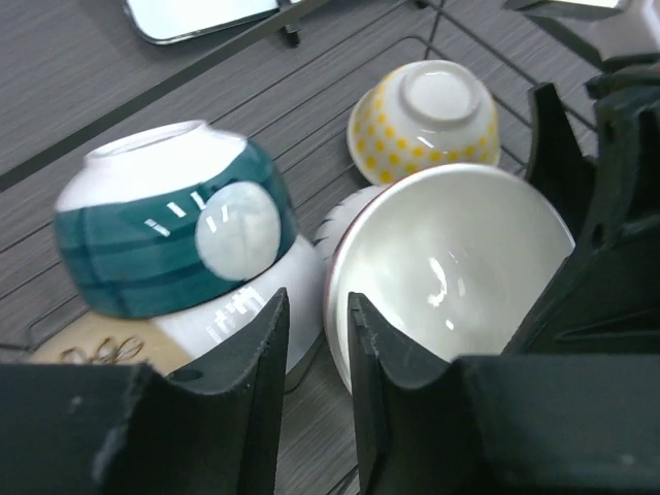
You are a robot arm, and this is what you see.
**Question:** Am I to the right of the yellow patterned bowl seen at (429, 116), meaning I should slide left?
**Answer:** No.

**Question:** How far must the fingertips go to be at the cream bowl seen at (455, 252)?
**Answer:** Approximately 9.2 centimetres.

